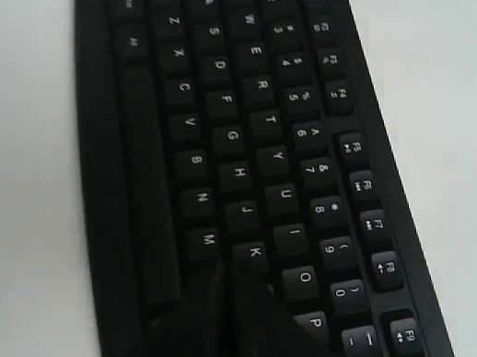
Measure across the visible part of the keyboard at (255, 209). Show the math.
True span ≈ 14.6 cm
Opposite edges: (86, 224), (404, 197)
Span in pixels = √((404 - 86)² + (224 - 197)²) = 319 px
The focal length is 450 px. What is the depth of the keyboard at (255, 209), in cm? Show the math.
Distance from the camera = focal length · true span / span in pixels = 450 · 14.6 / 319 = 20.6 cm
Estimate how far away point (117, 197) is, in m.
0.206
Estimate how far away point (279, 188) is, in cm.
20.6
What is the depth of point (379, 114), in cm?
22.3
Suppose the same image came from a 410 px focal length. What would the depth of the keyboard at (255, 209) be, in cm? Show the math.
Distance from the camera = focal length · true span / span in pixels = 410 · 14.6 / 319 = 18.8 cm
